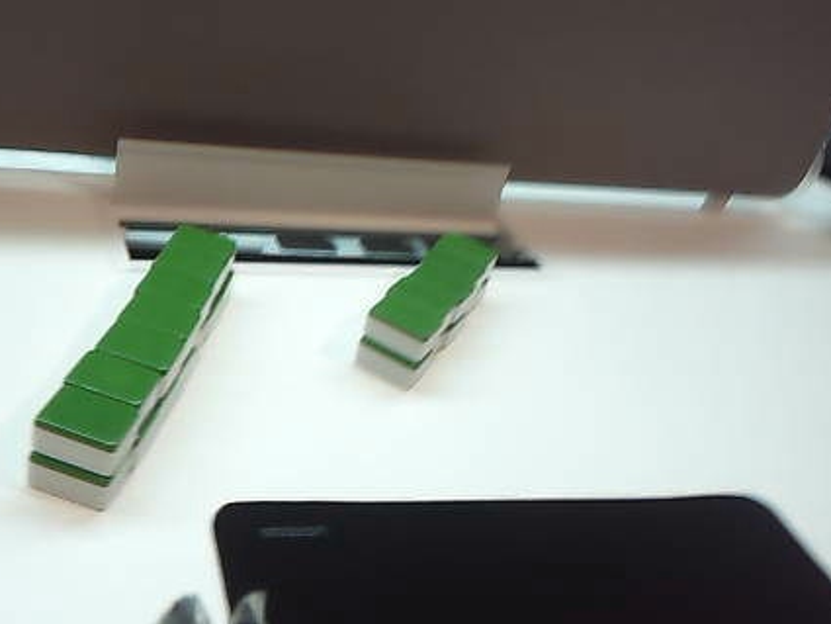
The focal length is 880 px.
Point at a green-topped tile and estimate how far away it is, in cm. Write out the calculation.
Position in the image: (106, 374)
Edge pixels: (77, 365), (154, 390)
Size in pixels = √((154 - 77)² + (390 - 365)²) = 81 px
Real size ≈ 4.4 cm
Distance = focal length · real size / size in pixels = 880 · 4.4 / 81 = 47.8 cm
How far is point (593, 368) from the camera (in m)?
0.67
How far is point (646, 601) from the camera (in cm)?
47.4
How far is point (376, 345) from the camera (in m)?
0.59
